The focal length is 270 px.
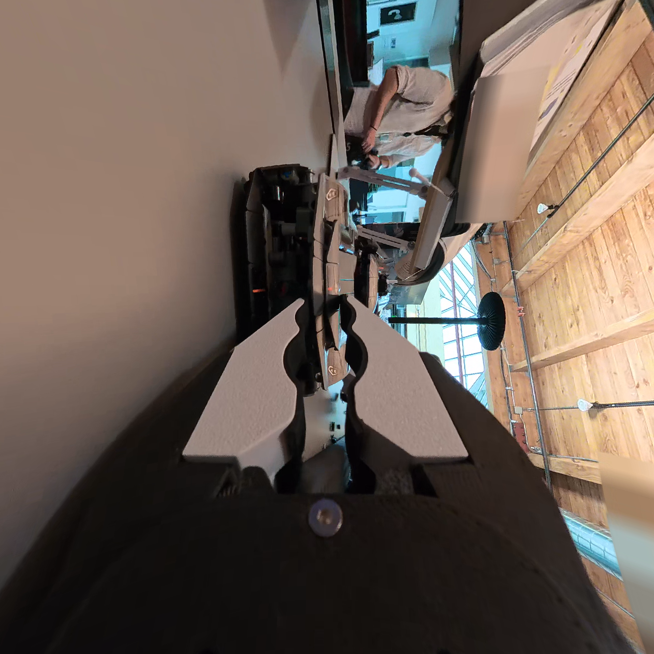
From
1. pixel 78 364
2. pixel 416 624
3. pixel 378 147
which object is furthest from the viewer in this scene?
pixel 378 147

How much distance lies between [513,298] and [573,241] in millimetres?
1441

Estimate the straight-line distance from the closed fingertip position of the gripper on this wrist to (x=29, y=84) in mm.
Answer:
118

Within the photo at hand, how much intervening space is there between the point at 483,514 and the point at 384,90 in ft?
6.288

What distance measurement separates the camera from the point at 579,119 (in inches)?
122.57

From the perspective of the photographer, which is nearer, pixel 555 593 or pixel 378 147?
pixel 555 593

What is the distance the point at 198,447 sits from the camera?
65mm

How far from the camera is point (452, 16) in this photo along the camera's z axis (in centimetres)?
477.7

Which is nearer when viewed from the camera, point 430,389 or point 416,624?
point 416,624

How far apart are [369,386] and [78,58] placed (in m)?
0.106

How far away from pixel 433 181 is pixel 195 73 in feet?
1.173

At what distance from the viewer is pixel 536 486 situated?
5.7 centimetres

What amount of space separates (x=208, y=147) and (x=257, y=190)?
0.025 m

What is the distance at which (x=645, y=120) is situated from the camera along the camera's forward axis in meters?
2.431

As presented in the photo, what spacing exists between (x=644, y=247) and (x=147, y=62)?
3.771m

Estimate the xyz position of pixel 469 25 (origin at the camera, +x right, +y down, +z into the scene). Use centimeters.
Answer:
(12.3, -26.1, 23.8)

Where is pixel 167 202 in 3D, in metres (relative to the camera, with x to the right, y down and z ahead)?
(-0.052, -0.041, 0.090)

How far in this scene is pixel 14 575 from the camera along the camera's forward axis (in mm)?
52

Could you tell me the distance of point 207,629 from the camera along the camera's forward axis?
0.038 meters

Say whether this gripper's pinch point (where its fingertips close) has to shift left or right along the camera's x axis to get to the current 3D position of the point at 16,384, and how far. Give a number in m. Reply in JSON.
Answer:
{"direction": "left", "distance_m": 0.059}

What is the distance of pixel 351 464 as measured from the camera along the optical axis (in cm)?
40.1

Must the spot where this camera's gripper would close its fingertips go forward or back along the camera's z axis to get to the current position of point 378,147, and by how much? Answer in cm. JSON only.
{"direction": "forward", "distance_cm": 157.4}

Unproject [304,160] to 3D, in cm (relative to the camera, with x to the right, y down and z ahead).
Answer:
(-2.2, -16.2, 26.8)

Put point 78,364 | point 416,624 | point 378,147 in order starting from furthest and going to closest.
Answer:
point 378,147 > point 78,364 > point 416,624

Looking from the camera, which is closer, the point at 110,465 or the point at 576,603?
the point at 576,603

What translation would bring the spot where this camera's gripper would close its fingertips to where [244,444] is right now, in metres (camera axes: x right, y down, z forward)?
(-0.020, 0.043, -0.086)

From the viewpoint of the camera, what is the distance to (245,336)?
0.147 metres
